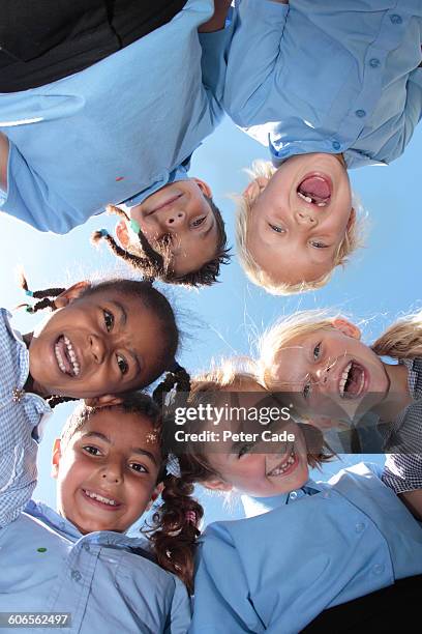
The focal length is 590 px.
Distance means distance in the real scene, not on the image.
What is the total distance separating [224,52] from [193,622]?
76cm

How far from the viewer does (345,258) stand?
1007 millimetres

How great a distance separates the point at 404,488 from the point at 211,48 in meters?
0.68

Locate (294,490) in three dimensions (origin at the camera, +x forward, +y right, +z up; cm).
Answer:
(78, 11, -23)

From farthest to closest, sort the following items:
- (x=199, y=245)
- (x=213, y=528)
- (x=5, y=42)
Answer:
1. (x=199, y=245)
2. (x=213, y=528)
3. (x=5, y=42)

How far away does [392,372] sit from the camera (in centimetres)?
86

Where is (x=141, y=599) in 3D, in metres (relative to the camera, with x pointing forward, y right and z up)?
(0.71, -0.08, -0.34)

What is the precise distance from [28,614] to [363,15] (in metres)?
0.88

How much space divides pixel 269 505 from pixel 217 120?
1.94 ft

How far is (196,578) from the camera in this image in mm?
726

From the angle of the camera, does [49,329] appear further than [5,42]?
Yes

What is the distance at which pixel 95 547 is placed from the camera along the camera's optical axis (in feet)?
2.46

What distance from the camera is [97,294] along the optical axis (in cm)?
85

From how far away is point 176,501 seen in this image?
88cm

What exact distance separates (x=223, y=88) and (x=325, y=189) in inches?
8.7

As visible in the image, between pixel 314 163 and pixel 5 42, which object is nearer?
pixel 5 42

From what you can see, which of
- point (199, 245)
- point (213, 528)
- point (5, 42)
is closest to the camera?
point (5, 42)

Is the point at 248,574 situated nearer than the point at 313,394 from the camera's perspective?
Yes

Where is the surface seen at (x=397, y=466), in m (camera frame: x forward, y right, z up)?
(0.79, 0.25, -0.20)

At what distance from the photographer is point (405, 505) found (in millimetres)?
770

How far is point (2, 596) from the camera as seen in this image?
673 mm

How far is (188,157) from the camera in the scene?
93 centimetres

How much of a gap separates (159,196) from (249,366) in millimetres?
293
